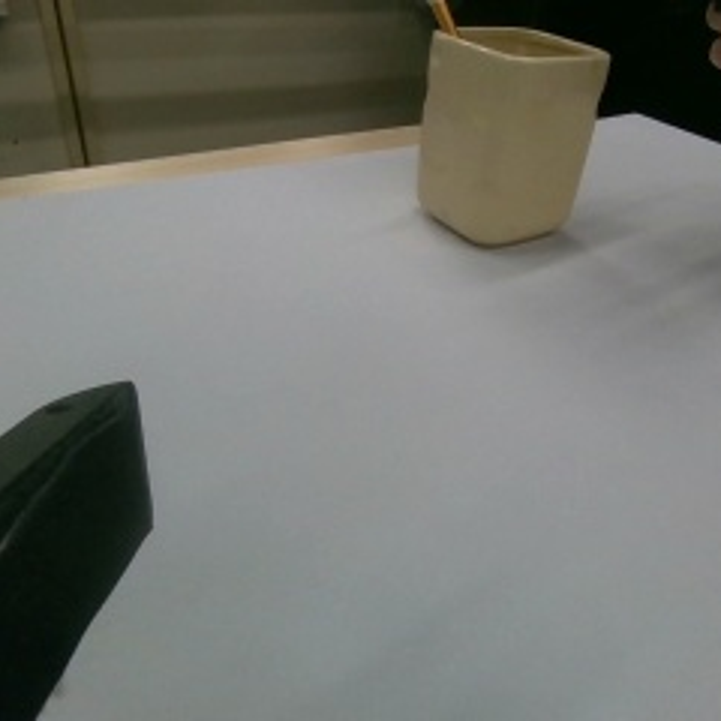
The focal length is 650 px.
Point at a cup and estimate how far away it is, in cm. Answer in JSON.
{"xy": [515, 76], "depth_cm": 33.5}
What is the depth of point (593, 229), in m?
0.436
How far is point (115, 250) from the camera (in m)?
0.354
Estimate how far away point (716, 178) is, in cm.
54.9
